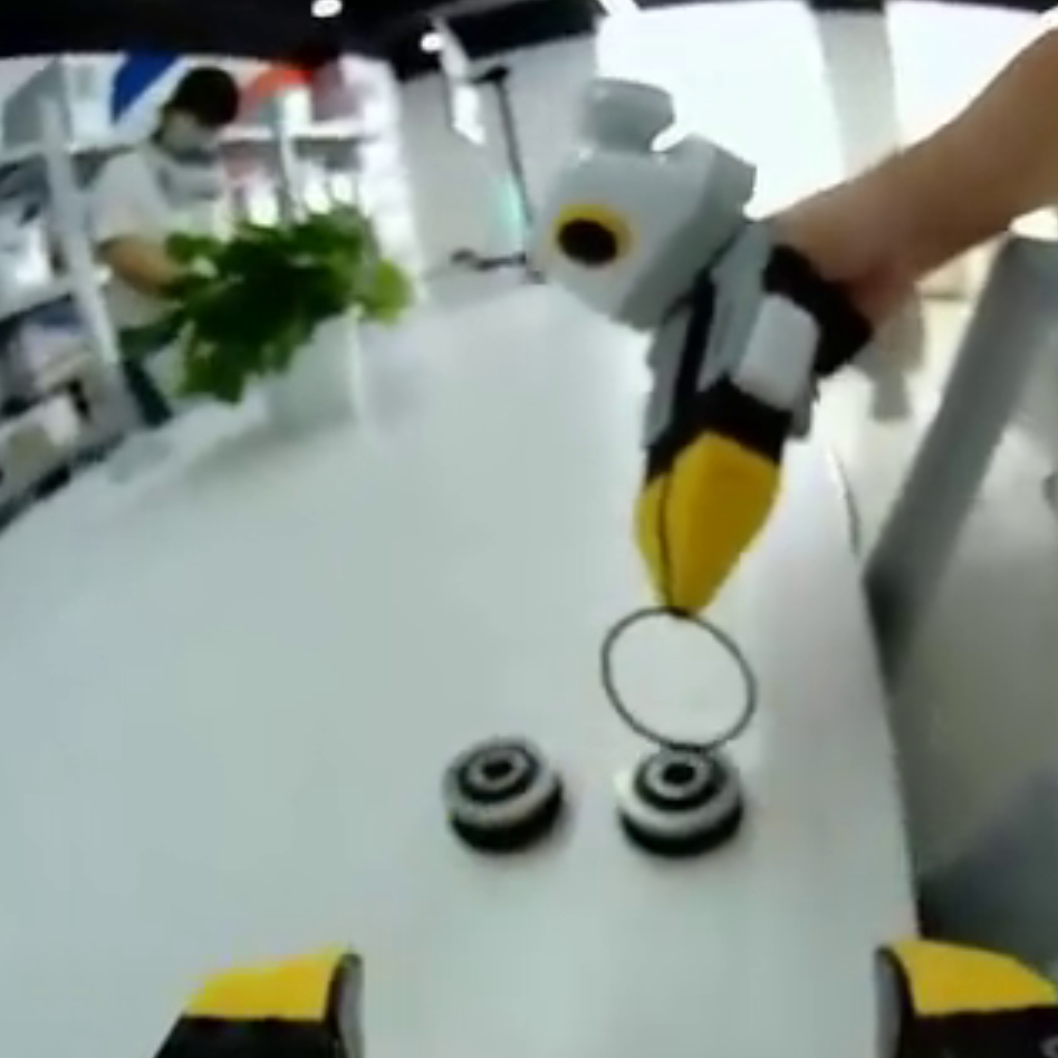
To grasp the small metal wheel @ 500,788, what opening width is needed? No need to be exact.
4 cm.
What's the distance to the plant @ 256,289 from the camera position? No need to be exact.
70 cm.
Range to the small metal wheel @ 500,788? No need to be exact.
24 cm.
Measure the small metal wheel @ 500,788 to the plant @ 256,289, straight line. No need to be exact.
74 cm.
